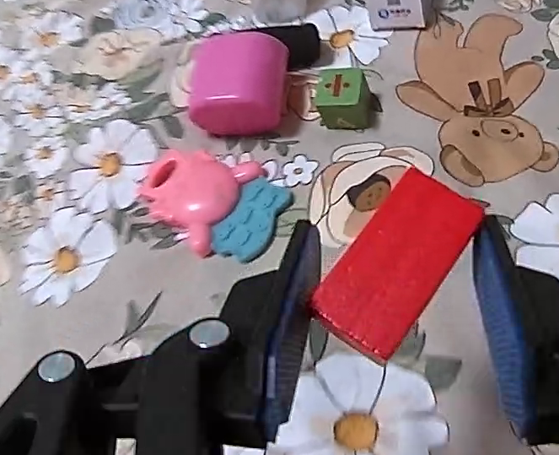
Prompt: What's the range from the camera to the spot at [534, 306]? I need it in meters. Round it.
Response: 0.08 meters.

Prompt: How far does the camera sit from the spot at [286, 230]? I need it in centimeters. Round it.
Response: 30 centimeters.

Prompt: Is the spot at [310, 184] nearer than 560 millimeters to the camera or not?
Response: Yes.

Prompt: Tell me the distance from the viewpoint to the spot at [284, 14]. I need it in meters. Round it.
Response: 0.41 meters.

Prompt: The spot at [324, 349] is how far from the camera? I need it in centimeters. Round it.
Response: 25 centimeters.

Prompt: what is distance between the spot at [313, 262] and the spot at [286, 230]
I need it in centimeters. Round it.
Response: 18 centimeters.

